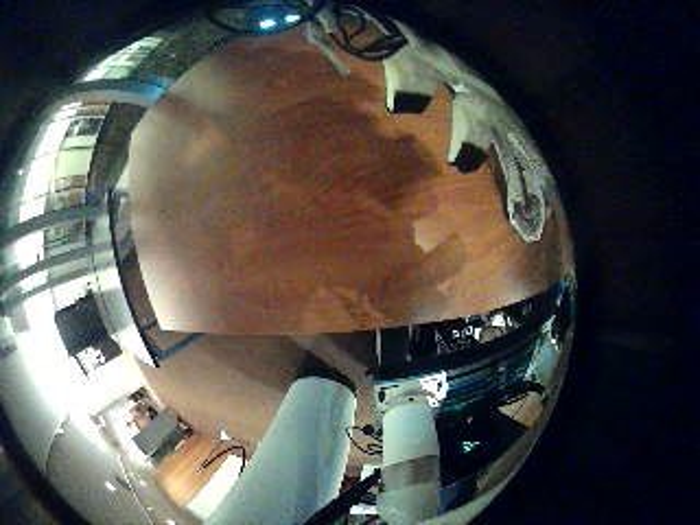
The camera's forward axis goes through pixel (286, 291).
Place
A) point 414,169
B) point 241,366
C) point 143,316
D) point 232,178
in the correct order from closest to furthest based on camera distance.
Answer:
point 414,169 → point 232,178 → point 241,366 → point 143,316

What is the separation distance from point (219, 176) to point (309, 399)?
1.07m

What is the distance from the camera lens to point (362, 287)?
0.16 meters

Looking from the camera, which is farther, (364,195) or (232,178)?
(232,178)

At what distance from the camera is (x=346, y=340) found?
0.97 metres

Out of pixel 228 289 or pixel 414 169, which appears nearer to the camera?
pixel 414 169

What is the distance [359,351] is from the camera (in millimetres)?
964

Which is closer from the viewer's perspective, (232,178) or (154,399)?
(232,178)

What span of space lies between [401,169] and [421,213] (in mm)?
45

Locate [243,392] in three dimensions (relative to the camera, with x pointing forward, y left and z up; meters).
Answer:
(1.621, 0.457, -1.139)

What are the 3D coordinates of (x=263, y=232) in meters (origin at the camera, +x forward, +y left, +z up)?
(0.179, 0.024, 0.066)

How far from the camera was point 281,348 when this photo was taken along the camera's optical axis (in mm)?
1199

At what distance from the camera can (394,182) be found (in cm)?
11.4

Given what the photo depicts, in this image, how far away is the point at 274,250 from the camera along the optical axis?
180mm

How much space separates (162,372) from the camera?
107.22 inches

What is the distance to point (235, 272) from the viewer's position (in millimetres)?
210

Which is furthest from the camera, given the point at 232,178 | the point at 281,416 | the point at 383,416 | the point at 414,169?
the point at 281,416

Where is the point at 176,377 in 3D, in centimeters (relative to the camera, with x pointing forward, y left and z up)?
(241.9, 197.9, -157.6)

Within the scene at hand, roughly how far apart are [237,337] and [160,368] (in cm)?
282.0

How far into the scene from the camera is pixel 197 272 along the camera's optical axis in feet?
0.78

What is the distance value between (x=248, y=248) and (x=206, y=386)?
2.48 meters

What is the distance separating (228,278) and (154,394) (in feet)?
24.50

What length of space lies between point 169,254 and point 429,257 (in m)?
0.38
